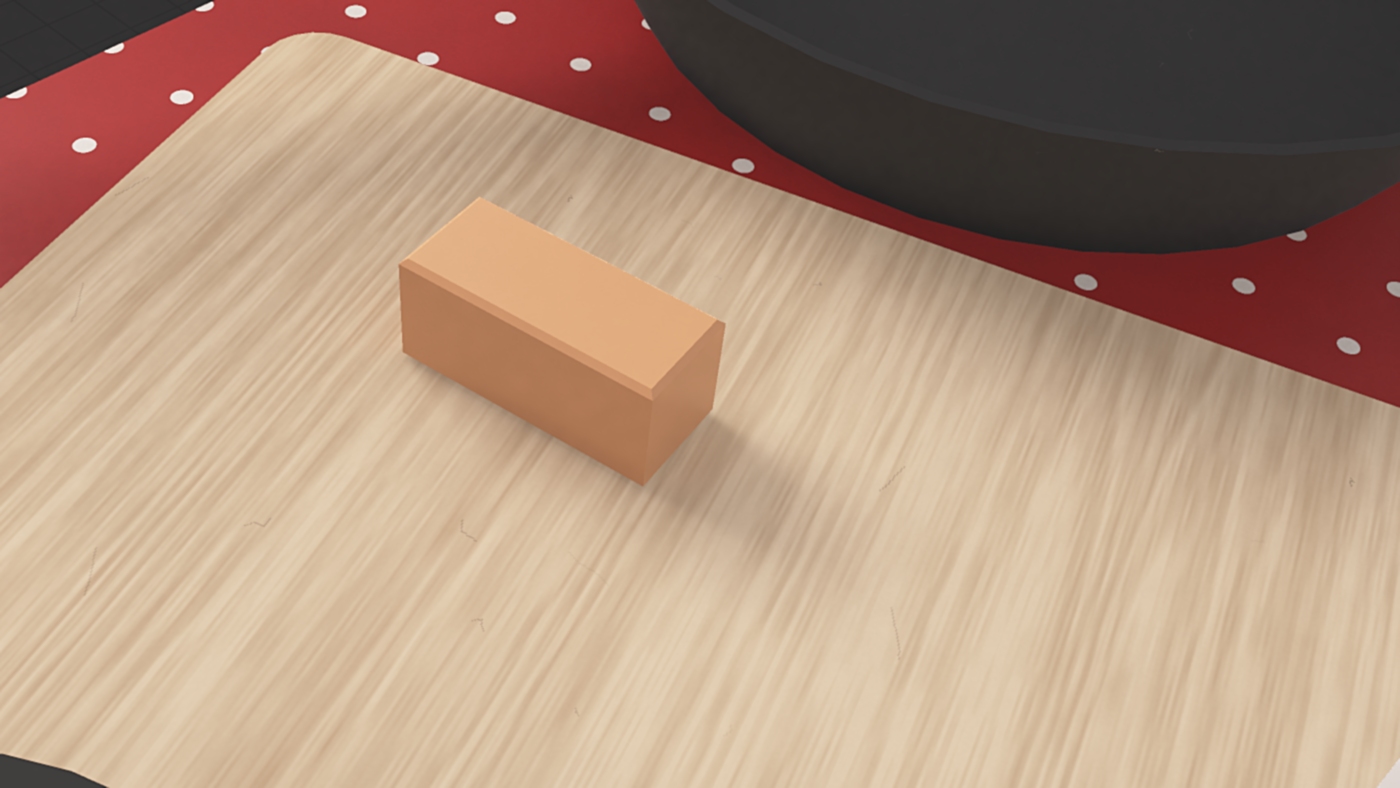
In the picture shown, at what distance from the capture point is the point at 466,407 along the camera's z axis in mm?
286

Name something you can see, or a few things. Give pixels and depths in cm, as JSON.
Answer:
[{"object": "block", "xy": [560, 338], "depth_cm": 26.7}]

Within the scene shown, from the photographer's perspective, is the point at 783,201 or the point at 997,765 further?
the point at 783,201

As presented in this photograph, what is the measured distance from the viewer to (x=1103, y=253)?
0.332 metres

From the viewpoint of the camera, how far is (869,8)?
376 millimetres

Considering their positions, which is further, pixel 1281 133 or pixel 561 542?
pixel 1281 133

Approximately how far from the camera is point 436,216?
31.9 cm

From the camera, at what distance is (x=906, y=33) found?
37.1 cm

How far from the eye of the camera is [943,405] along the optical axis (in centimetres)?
29.8

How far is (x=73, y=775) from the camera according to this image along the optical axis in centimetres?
18.0

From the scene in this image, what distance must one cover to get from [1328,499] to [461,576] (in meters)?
0.152

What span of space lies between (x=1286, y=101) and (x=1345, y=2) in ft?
0.161

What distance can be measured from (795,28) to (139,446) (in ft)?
0.568

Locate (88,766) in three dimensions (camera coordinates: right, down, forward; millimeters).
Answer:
(-86, 52, 233)

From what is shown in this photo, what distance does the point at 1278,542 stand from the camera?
0.284m

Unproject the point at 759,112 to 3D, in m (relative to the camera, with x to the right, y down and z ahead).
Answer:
(0.012, -0.056, 0.330)

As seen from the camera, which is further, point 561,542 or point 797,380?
point 797,380

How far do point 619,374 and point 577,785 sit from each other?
0.065m
